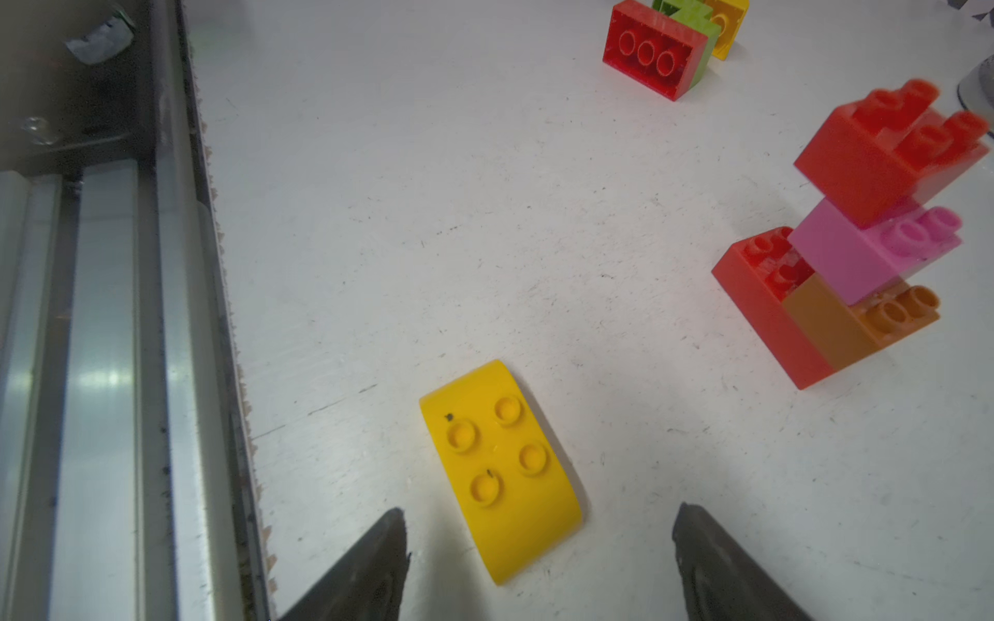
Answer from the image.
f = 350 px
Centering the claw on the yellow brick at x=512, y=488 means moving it 0.2 inches to the left and 0.0 inches up.
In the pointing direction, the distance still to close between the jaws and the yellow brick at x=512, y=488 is 0.4 inches.
